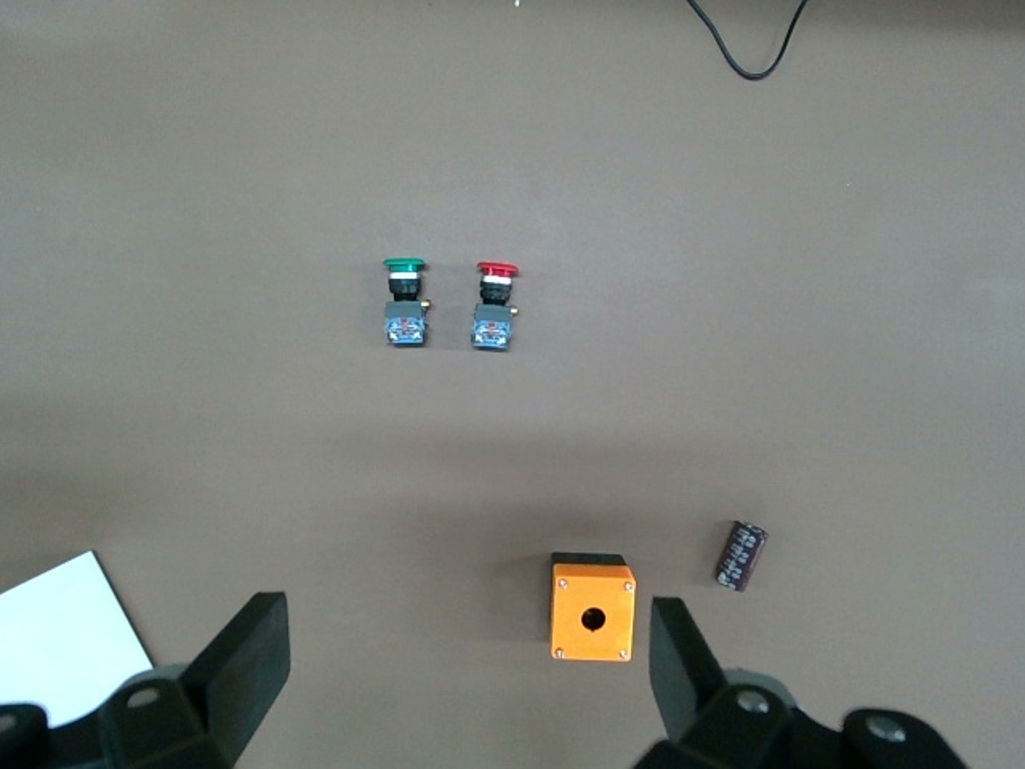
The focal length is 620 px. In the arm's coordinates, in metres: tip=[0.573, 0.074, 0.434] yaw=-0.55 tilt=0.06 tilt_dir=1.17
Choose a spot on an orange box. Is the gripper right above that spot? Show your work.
Orange box: pixel (591, 609)
Going straight down, the gripper lands at: (505, 422)
Offset right in the picture ≈ 0.077 m
Offset up in the picture ≈ -0.168 m
Picture right, in the arm's axes = (cos(yaw), sin(yaw)) = (cos(-0.55), sin(-0.55)) = (0.853, -0.523)
Picture up, in the arm's axes = (-sin(yaw), cos(yaw)) = (0.523, 0.853)
Move = offset right × picture right + offset up × picture up = 0.077 × (0.853, -0.523) + (-0.168) × (0.523, 0.853) = (-0.022, -0.184) m
Goal = tip + move = (0.573, 0.074) + (-0.022, -0.184) = (0.551, -0.110) m
Distance to move = √((-0.022)² + (-0.184)²) = 0.185 m
Lined up (within 0.02 m)? 0.185 ≥ 0.02, so no
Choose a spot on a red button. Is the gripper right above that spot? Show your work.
Red button: pixel (498, 301)
Going straight down, the gripper lands at: (505, 422)
Offset right in the picture ≈ -0.005 m
Offset up in the picture ≈ 0.115 m
Picture right, in the arm's axes = (cos(yaw), sin(yaw)) = (cos(-0.55), sin(-0.55)) = (0.853, -0.523)
Picture up, in the arm's axes = (-sin(yaw), cos(yaw)) = (0.523, 0.853)
Move = offset right × picture right + offset up × picture up = -0.005 × (0.853, -0.523) + 0.115 × (0.523, 0.853) = (0.056, 0.101) m
Goal = tip + move = (0.573, 0.074) + (0.056, 0.101) = (0.629, 0.175) m
Distance to move = √(0.056² + 0.101²) = 0.115 m
Lined up (within 0.02 m)? 0.115 ≥ 0.02, so no
